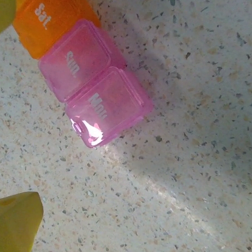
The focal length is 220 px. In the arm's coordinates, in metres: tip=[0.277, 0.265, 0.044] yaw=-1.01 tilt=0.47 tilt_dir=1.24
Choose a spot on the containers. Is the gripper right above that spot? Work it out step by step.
Containers: at (91, 88)
Spot straight below the gripper: (164, 176)
Error right in the picture ≈ -0.032 m
Error up in the picture ≈ 0.051 m
Picture right, in the arm's axes = (cos(yaw), sin(yaw)) = (cos(-1.01), sin(-1.01)) = (0.532, -0.847)
Picture up, in the arm's axes = (-sin(yaw), cos(yaw)) = (0.847, 0.532)
Move = error right * picture right + error up * picture up = -0.032 * (0.532, -0.847) + 0.051 * (0.847, 0.532) = (0.026, 0.054) m
Target = tip + move = (0.277, 0.265) + (0.026, 0.054) = (0.303, 0.319) m
Length of the move = sqrt(0.026^2 + 0.054^2) = 0.060 m
Lined up (within 0.02 m)? 0.060 >= 0.02, so no
